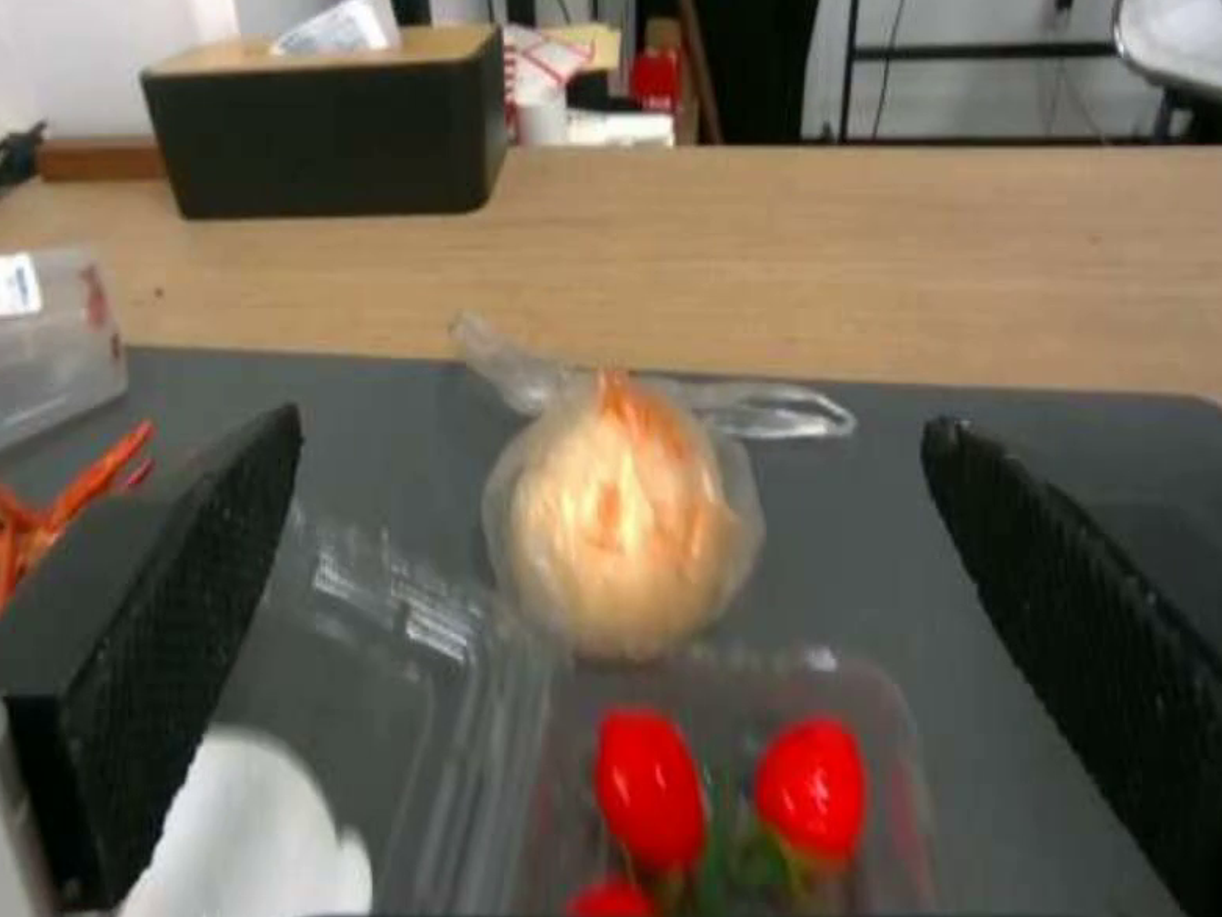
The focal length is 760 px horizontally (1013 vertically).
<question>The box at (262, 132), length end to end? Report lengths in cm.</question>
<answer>23.7 cm</answer>
